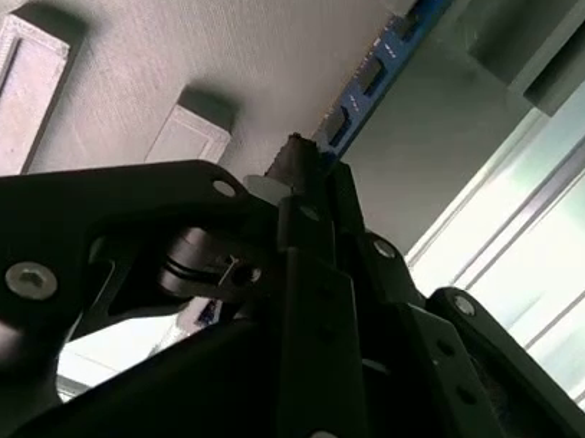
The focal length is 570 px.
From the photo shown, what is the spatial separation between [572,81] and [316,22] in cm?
6.6

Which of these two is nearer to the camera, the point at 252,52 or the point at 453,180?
the point at 252,52

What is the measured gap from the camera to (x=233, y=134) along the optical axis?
16.8 centimetres

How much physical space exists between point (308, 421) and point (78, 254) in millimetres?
39

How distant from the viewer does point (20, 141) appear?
0.514 ft

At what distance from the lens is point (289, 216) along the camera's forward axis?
0.111 meters

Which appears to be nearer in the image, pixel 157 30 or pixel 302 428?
pixel 302 428

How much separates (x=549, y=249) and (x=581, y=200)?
20 millimetres

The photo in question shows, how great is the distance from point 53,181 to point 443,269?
0.149 meters

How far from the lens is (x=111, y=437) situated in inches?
2.39

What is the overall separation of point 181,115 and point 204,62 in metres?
0.017

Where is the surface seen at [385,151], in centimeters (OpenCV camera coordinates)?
(2.8, -2.0, 17.3)

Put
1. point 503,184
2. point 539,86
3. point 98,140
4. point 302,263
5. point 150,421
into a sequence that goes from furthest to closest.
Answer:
point 503,184 > point 98,140 > point 539,86 > point 302,263 > point 150,421

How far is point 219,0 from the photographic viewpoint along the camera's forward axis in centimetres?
14.9

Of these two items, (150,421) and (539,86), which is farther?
(539,86)

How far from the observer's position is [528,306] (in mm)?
214

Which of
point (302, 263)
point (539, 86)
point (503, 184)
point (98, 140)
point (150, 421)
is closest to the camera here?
point (150, 421)

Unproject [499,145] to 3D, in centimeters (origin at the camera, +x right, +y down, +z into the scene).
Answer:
(6.2, -2.2, 17.4)

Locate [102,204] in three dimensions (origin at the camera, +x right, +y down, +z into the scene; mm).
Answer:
(-30, -2, 90)

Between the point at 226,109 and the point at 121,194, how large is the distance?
7.5 centimetres

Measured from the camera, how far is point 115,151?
0.169m

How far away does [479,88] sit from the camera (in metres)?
0.164

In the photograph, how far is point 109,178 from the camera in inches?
3.83
